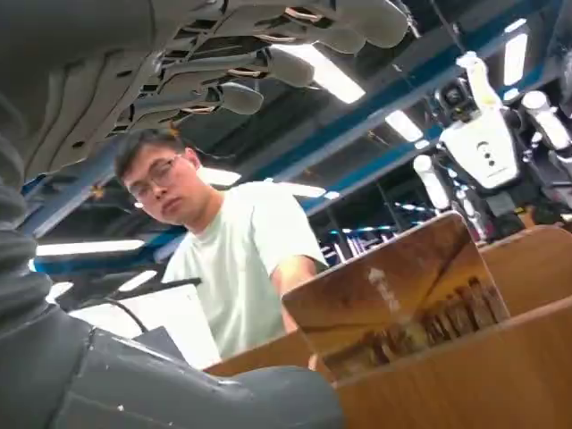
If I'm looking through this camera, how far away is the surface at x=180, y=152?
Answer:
~0.887 metres
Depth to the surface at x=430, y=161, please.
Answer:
~1.963 metres
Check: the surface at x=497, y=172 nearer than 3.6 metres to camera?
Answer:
yep
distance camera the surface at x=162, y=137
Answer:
~0.869 metres
